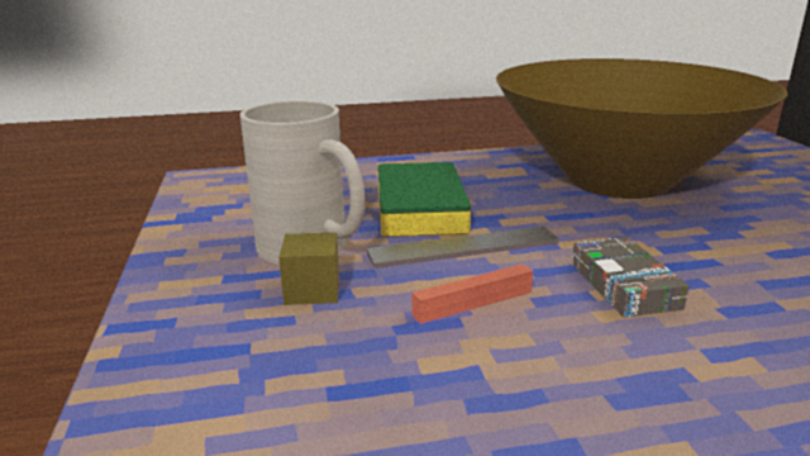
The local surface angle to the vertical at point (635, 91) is 38°.
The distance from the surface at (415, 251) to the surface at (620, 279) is 0.149 m.
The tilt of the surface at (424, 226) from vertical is 0°.
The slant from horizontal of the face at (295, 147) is 90°.
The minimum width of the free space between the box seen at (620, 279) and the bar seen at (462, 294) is 0.044 m.
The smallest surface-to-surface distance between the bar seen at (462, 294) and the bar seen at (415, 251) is 0.053 m.
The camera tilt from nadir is 66°.
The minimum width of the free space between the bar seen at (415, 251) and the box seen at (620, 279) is 0.036 m.
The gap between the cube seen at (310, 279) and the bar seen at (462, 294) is 0.052 m.
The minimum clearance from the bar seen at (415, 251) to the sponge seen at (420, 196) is 0.010 m.
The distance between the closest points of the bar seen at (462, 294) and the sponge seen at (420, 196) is 0.089 m.
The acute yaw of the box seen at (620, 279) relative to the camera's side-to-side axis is 78°.
